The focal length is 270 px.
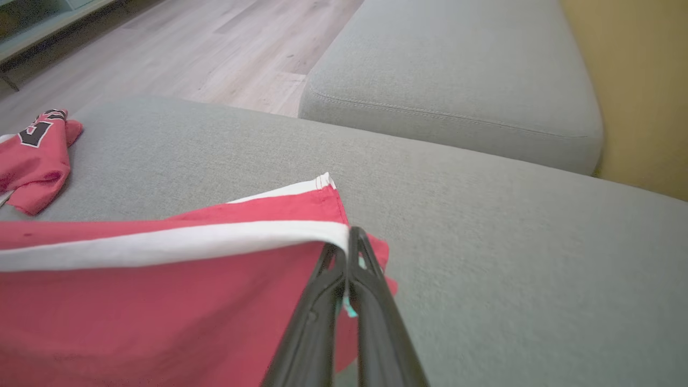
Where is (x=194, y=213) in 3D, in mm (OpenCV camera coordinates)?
(-161, -2, 285)

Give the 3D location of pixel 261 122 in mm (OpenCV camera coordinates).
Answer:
(-127, -142, 403)

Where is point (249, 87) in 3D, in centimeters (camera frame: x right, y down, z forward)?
(-41.1, -55.3, 113.4)

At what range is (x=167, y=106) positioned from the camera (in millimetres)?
448

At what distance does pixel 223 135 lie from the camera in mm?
378

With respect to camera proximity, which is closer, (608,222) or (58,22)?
(608,222)

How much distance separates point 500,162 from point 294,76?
42.25 inches

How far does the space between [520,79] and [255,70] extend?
113.5 centimetres

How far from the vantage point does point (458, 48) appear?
1.647ft

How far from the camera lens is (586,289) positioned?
226 millimetres

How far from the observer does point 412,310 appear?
0.221m

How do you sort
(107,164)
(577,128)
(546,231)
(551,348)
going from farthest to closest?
(577,128) > (107,164) > (546,231) > (551,348)

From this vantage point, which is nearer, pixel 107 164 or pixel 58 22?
pixel 107 164

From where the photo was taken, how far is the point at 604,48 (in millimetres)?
508

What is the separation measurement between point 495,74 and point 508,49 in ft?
0.320

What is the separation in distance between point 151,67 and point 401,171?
159.2 cm

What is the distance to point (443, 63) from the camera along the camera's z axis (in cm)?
48.0

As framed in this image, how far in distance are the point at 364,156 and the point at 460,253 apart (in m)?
0.167

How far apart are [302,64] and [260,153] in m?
1.075

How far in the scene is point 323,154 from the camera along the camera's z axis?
0.343 metres

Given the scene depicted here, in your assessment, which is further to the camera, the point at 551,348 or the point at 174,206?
the point at 174,206

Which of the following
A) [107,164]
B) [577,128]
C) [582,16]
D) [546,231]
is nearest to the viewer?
[546,231]

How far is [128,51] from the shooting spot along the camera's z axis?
56.16 inches
